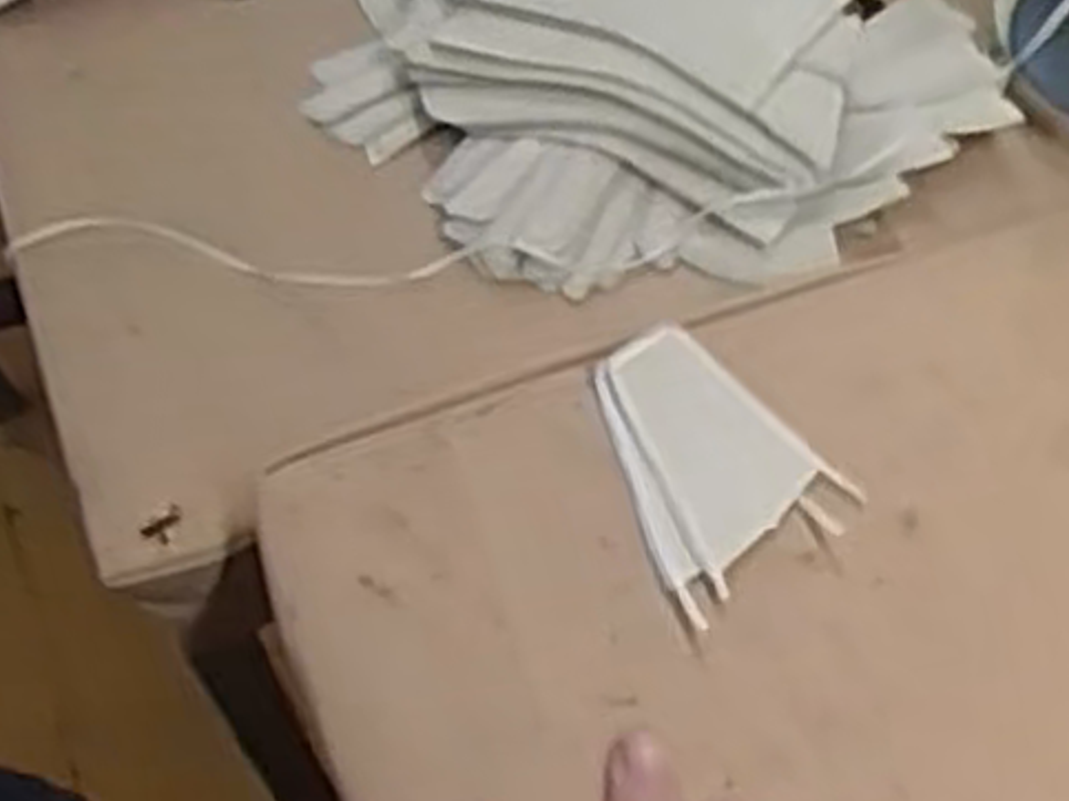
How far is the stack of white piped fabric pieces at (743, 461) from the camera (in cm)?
59.2
